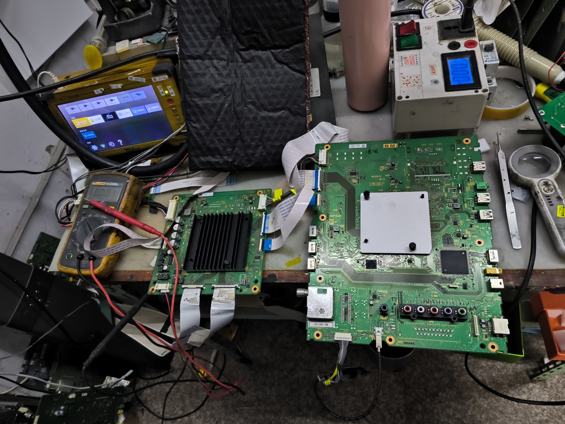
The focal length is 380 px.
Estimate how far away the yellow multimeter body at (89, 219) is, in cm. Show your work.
Edge pixels: (119, 172), (75, 274)
True size ≈ 17.7 cm
Apparent size = √((119 − 75)² + (274 − 172)²) = 111 px
Distance = focal length × true size ÷ apparent size = 380 × 17.7 ÷ 111 = 60.6 cm
